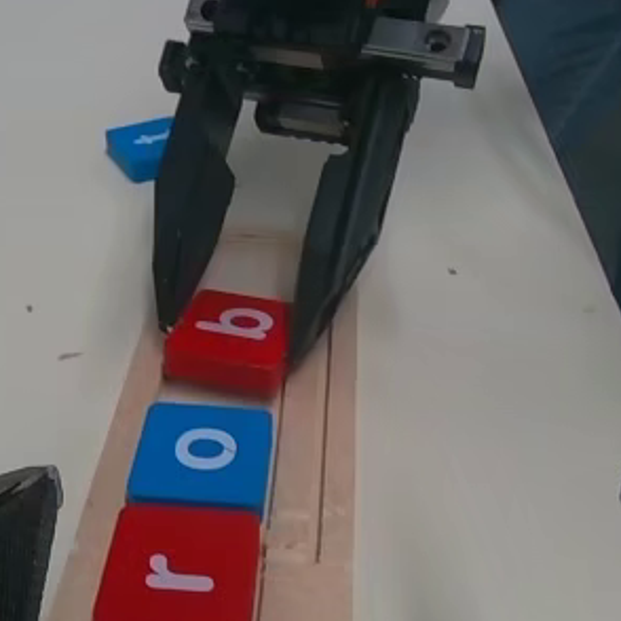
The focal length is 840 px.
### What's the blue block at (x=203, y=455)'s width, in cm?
I'd put it at 3cm.

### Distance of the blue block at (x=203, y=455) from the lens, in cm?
It's about 19cm away.

